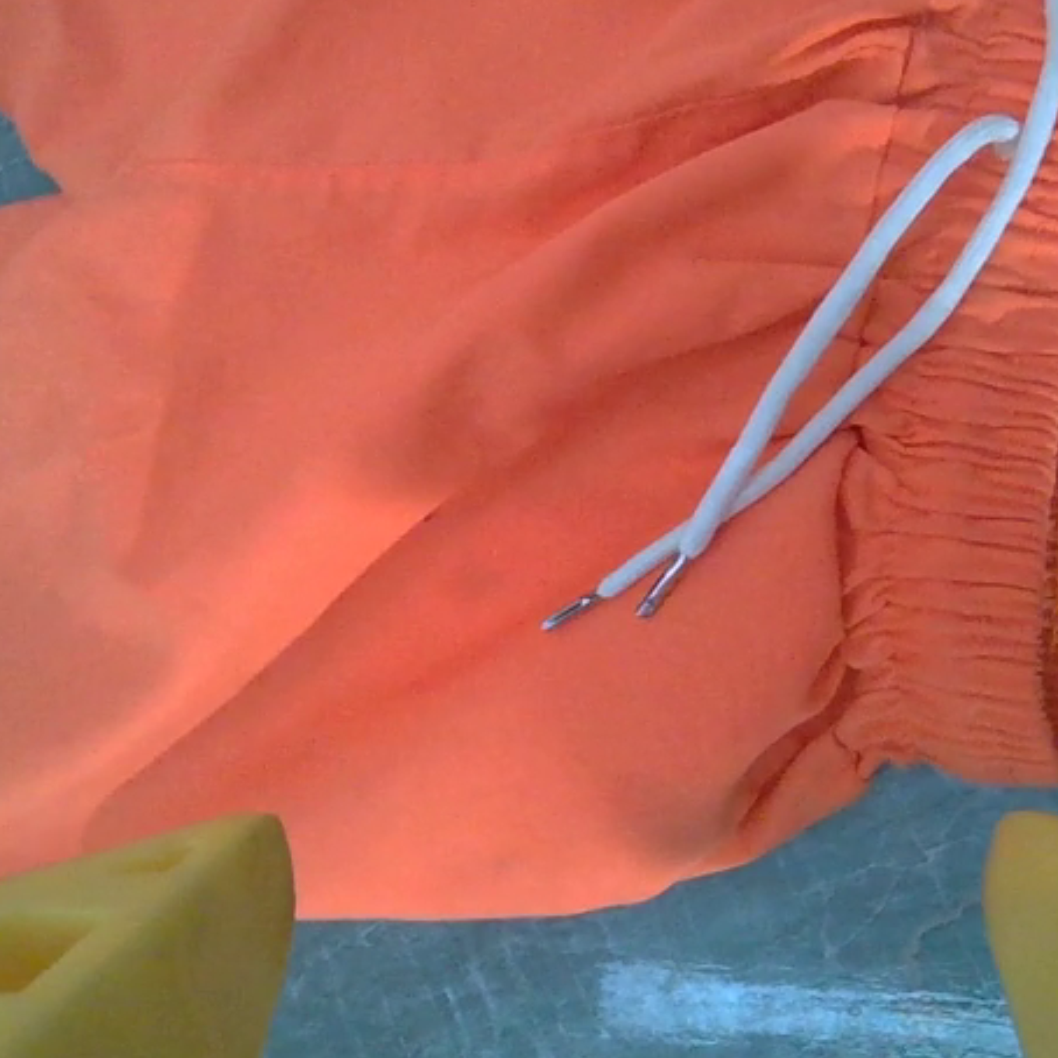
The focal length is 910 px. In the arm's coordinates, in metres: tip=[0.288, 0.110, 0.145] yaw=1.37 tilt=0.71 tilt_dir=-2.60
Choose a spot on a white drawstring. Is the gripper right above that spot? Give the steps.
White drawstring: pixel (737, 488)
Where the gripper would land: (891, 714)
Offset right in the image ≈ -0.029 m
Offset up in the image ≈ 0.045 m
Image right, in the arm's axes = (cos(yaw), sin(yaw)) = (cos(1.37), sin(1.37)) = (0.199, 0.980)
Image up, in the arm's axes = (-sin(yaw), cos(yaw)) = (-0.980, 0.199)
Move = offset right × image right + offset up × image up = -0.029 × (0.199, 0.980) + 0.045 × (-0.980, 0.199) = (-0.050, -0.019) m
Target = tip + move = (0.288, 0.110) + (-0.050, -0.019) = (0.238, 0.091) m
Length of the move = √((-0.050)² + (-0.019)²) = 0.053 m
Lined up (within 0.02 m)? 0.053 ≥ 0.02, so no
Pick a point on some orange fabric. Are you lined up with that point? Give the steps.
Orange fabric: pixel (406, 299)
Where the gripper would land: (891, 714)
Offset right in the image ≈ -0.123 m
Offset up in the image ≈ 0.098 m
Image right, in the arm's axes = (cos(yaw), sin(yaw)) = (cos(1.37), sin(1.37)) = (0.199, 0.980)
Image up, in the arm's axes = (-sin(yaw), cos(yaw)) = (-0.980, 0.199)
Move = offset right × image right + offset up × image up = -0.123 × (0.199, 0.980) + 0.098 × (-0.980, 0.199) = (-0.121, -0.101) m
Target = tip + move = (0.288, 0.110) + (-0.121, -0.101) = (0.167, 0.009) m
Length of the move = √((-0.121)² + (-0.101)²) = 0.158 m
Lined up (within 0.02 m)? 0.158 ≥ 0.02, so no
